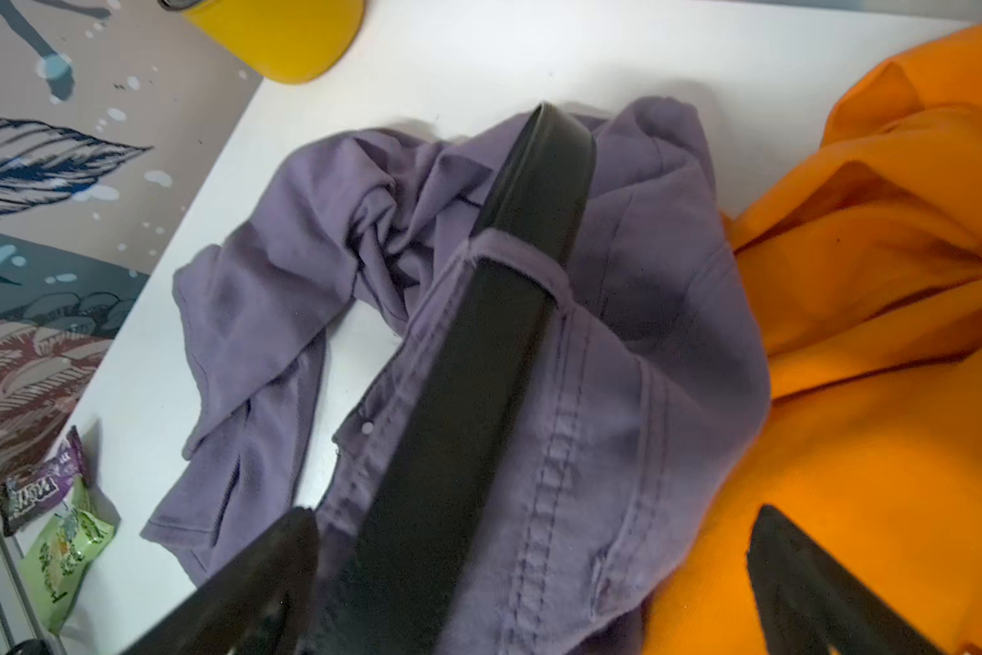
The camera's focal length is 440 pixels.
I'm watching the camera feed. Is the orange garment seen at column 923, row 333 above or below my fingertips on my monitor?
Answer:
above
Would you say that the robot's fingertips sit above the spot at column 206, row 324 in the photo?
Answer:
no
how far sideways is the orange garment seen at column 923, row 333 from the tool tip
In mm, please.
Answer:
right by 165 mm
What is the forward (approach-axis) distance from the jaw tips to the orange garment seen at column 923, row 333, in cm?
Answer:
9.5 cm
